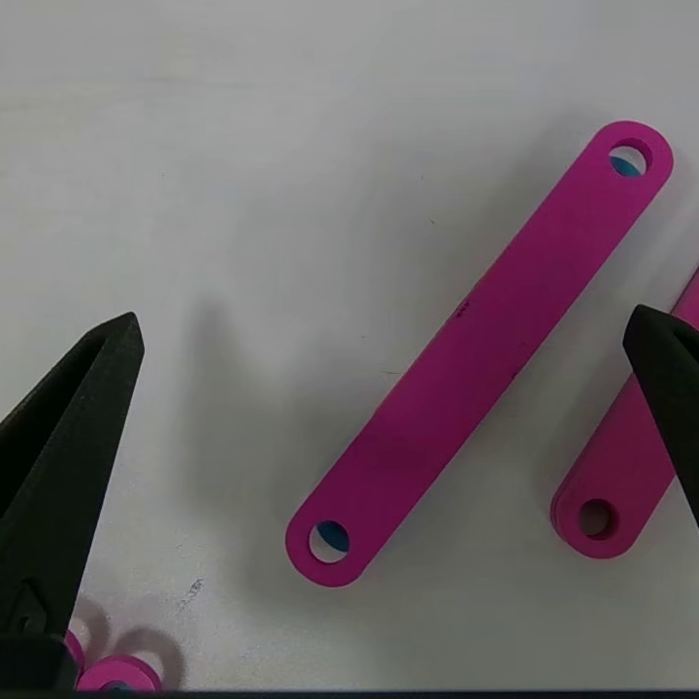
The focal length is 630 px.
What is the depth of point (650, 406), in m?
0.12
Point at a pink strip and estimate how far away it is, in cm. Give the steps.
Location: (466, 367)
Edge pixels: (304, 573), (651, 129)
Size in pixels = √((651 − 304)² + (573 − 129)²) = 564 px
Physical size ≈ 13.1 cm
Depth = focal length × physical size ÷ size in pixels = 630 × 13.1 ÷ 564 = 14.6 cm
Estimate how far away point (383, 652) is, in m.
0.14
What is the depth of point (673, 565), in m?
0.14
